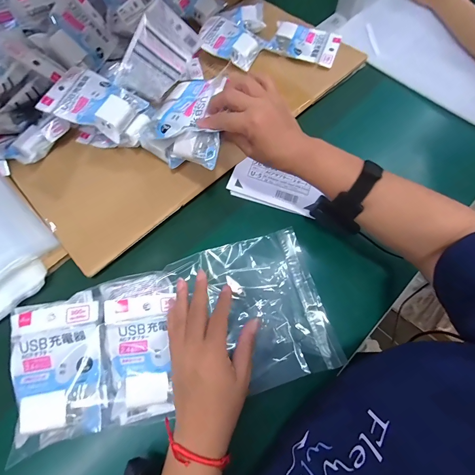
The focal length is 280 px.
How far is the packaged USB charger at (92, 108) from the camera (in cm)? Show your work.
Edge pixels: (36, 108), (148, 102)
Actual size ≈ 17.6 cm
Size in the image = sqrt((148 - 36)^2 + (108 - 102)^2) = 112 px
Distance = focal length * actual size / size in the image = 280 * 17.6 / 112 = 44.0 cm
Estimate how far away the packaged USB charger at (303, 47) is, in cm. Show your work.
Edge pixels: (275, 35), (337, 52)
Actual size ≈ 12.7 cm
Size in the image = sqrt((337 - 275)^2 + (52 - 35)^2) = 64 px
Distance = focal length * actual size / size in the image = 280 * 12.7 / 64 = 55.6 cm
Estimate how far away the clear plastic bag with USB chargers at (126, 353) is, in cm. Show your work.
Edge pixels: (12, 389), (320, 297)
Actual size ≈ 40.9 cm
Size in the image = sqrt((320 - 12)^2 + (389 - 297)^2) = 321 px
Distance = focal length * actual size / size in the image = 280 * 40.9 / 321 = 35.7 cm
